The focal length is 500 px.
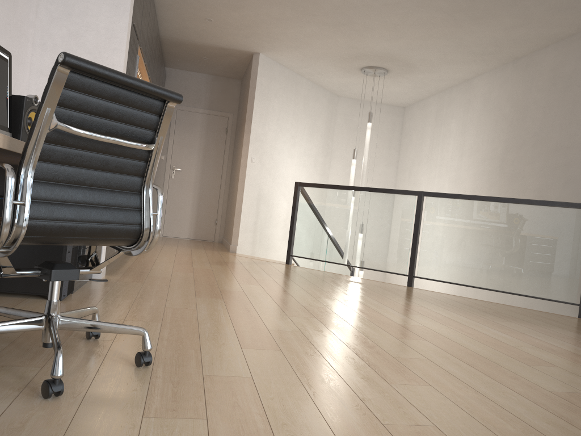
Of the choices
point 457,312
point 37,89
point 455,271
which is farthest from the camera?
point 455,271

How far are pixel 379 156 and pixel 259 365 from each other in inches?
283

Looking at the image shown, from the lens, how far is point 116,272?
3.95 metres

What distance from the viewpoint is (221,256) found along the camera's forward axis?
20.1ft

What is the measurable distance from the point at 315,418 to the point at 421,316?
85.9 inches

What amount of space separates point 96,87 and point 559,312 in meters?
4.69

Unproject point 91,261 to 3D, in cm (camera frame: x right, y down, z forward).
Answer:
(-76, 17, 192)

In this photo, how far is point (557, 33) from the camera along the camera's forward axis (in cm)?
501

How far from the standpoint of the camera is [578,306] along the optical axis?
455 centimetres

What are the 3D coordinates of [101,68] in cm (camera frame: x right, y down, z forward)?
(-56, -44, 149)

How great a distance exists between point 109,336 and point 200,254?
3954 millimetres

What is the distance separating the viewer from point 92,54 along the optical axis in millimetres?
3512

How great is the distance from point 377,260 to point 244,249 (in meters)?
2.11

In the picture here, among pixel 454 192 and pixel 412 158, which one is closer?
pixel 454 192

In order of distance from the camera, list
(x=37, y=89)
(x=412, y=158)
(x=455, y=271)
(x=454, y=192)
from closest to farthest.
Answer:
(x=37, y=89), (x=455, y=271), (x=454, y=192), (x=412, y=158)

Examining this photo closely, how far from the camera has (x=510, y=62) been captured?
5.97 m

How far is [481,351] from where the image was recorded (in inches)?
106

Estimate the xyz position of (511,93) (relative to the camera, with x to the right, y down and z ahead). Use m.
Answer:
(2.58, -1.46, 5.88)

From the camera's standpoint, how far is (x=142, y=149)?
67.4 inches

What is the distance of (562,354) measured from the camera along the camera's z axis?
2.85 meters

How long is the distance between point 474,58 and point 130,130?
532cm

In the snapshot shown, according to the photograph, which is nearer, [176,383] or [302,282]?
[176,383]

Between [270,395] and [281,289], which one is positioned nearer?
[270,395]
